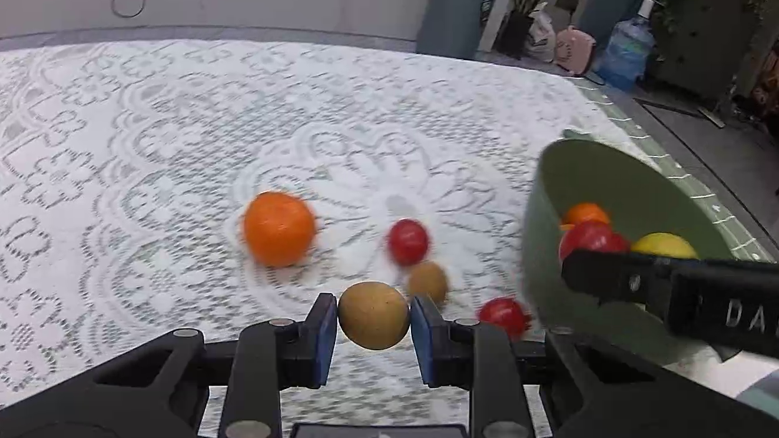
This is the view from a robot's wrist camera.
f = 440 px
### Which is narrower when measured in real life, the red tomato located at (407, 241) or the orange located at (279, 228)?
red tomato

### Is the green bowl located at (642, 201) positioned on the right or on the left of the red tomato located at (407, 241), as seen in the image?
right

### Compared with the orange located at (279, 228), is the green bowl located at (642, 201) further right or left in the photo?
right

